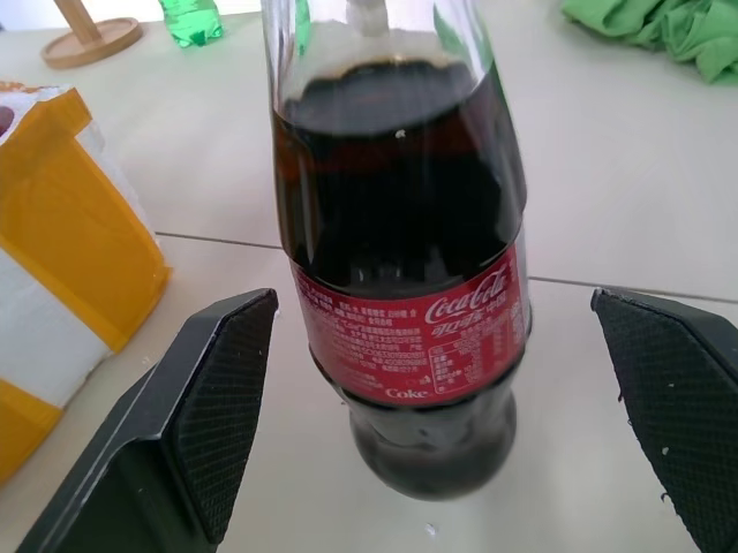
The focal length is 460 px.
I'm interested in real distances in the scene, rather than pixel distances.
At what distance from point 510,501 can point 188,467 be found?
0.121 m

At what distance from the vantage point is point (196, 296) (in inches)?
9.55

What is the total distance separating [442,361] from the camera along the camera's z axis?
0.287ft

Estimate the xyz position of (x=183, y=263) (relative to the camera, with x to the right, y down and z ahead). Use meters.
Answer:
(-0.102, -0.007, 0.259)

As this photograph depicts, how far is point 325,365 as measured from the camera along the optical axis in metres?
0.103

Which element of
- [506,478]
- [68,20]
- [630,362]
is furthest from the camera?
[68,20]

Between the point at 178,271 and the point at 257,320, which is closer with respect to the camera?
the point at 257,320

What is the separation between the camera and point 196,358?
0.220ft

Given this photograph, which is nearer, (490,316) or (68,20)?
(490,316)

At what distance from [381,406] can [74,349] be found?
6.33 inches

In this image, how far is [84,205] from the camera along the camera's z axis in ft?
0.624

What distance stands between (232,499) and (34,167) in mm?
160

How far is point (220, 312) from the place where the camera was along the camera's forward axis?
81 mm

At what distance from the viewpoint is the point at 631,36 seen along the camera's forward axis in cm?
33.3

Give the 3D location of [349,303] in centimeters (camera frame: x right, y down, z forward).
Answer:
(-0.3, 0.5, 8.2)

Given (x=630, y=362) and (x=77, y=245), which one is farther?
(x=77, y=245)

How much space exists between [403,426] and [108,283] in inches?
6.36

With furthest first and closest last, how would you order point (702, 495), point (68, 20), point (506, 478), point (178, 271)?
1. point (68, 20)
2. point (178, 271)
3. point (506, 478)
4. point (702, 495)

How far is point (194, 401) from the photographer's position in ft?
0.205

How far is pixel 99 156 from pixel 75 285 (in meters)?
0.057

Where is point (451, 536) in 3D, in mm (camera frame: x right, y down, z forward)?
(28, 83, 144)

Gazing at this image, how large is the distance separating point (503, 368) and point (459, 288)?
1.16 inches

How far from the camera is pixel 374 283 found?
3.06 inches
